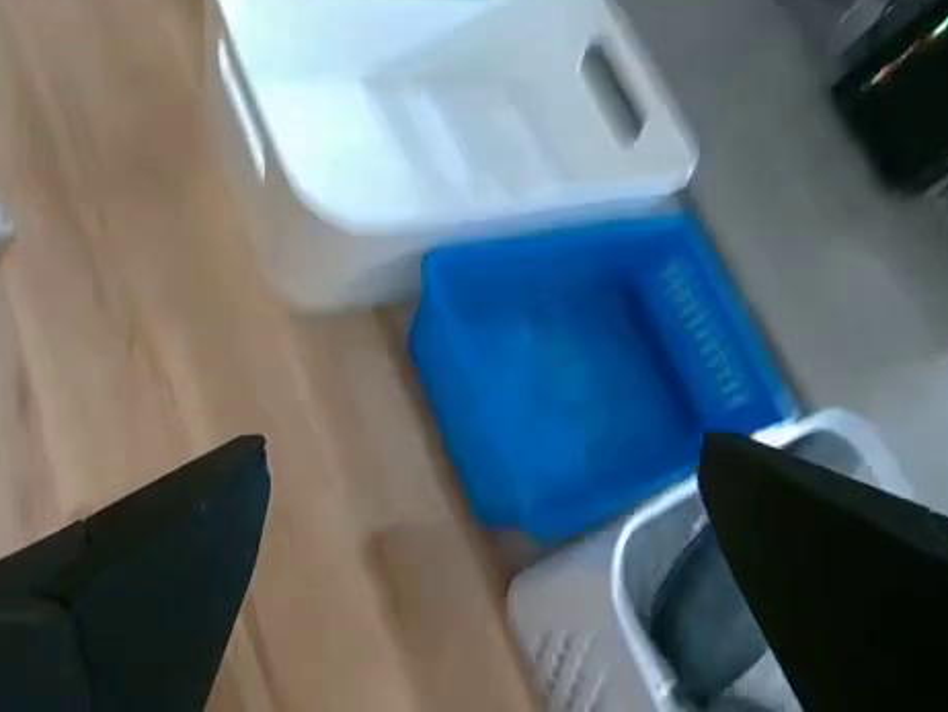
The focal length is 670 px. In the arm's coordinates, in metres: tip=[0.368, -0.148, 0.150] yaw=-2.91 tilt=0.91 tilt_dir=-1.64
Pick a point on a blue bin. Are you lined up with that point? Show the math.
Blue bin: at (587, 384)
Spot straight below the gripper: (305, 586)
Error right in the picture ≈ 0.128 m
Error up in the picture ≈ 0.100 m
Picture right, in the arm's axes = (cos(yaw), sin(yaw)) = (cos(-2.91), sin(-2.91)) = (-0.973, -0.230)
Picture up, in the arm's axes = (-sin(yaw), cos(yaw)) = (0.230, -0.973)
Move = error right · picture right + error up · picture up = 0.128 · (-0.973, -0.230) + 0.100 · (0.230, -0.973) = (-0.102, -0.127) m
Goal = tip + move = (0.368, -0.148) + (-0.102, -0.127) = (0.266, -0.275) m
Distance to move = √((-0.102)² + (-0.127)²) = 0.163 m
Lined up (within 0.02 m)? 0.163 ≥ 0.02, so no
